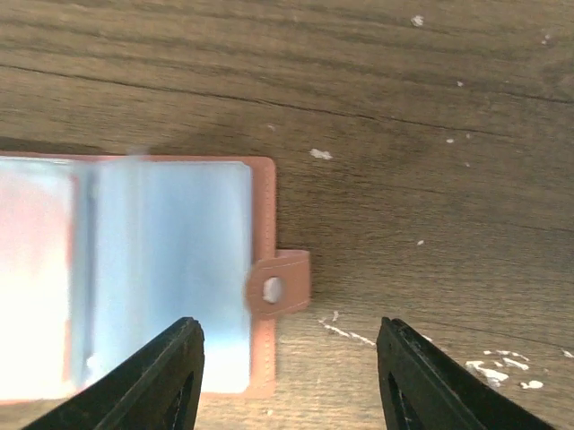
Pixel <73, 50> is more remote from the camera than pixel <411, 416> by 7.6 centimeters.
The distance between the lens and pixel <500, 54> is 16.5 centimeters.
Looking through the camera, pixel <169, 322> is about 14.5 centimeters away.
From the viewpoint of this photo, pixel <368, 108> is 16.1 centimeters away.
